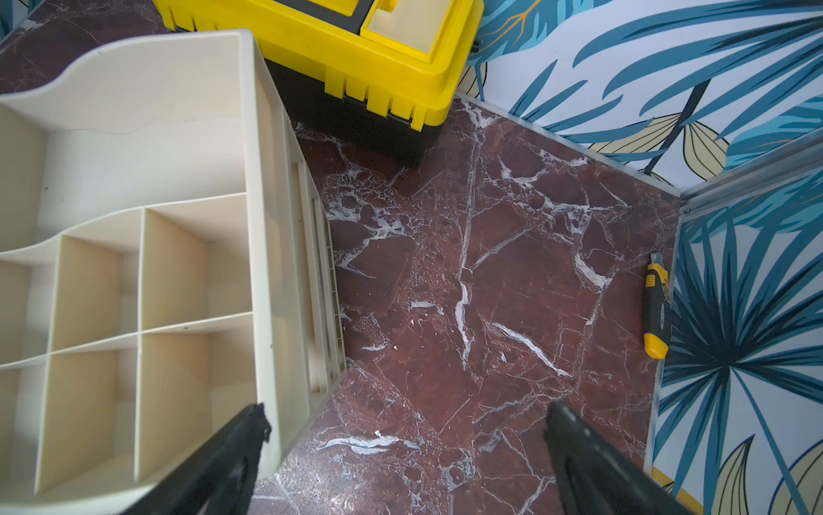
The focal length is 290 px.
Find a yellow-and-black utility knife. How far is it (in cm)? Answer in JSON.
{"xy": [657, 308], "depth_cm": 43.3}
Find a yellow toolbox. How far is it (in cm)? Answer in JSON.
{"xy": [378, 54], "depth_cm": 29.6}
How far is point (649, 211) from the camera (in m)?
0.496
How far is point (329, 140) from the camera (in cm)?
46.7
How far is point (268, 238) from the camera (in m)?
0.134
